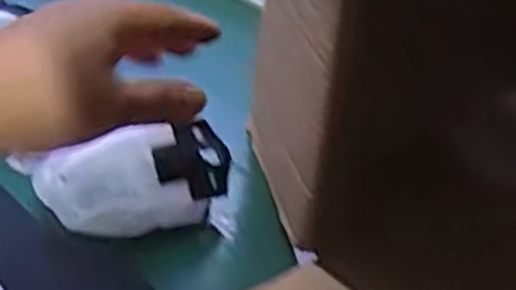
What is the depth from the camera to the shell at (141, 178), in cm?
52.4
